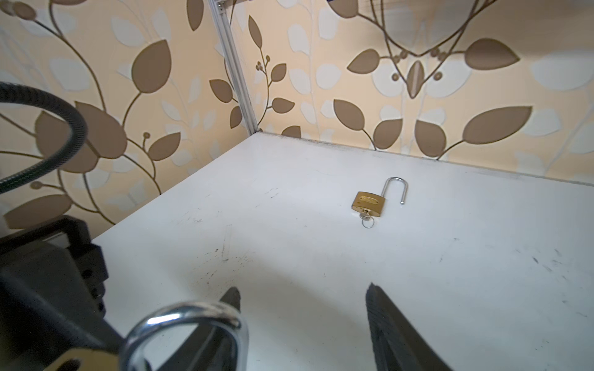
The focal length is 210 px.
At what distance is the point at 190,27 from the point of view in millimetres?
625

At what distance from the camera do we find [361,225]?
0.40 metres

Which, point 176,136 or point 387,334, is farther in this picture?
point 176,136

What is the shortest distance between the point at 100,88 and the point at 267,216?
1.625ft

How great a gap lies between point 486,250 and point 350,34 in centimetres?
50.2

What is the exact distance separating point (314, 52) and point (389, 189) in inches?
15.98

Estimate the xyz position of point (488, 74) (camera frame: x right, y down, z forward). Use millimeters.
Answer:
(363, -195, 410)

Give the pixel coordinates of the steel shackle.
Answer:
(188,316)

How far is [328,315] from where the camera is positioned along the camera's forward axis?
286mm

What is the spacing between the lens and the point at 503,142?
1.482 feet

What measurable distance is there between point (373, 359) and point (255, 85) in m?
0.79

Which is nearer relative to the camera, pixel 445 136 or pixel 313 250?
pixel 313 250

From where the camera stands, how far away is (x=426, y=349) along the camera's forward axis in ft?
0.20

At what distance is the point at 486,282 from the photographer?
28.7cm

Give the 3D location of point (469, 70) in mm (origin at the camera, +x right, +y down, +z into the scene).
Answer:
(336, -208, 423)

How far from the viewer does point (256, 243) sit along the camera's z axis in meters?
0.40

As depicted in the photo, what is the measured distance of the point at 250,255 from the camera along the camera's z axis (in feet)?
1.25

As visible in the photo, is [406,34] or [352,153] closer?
[406,34]
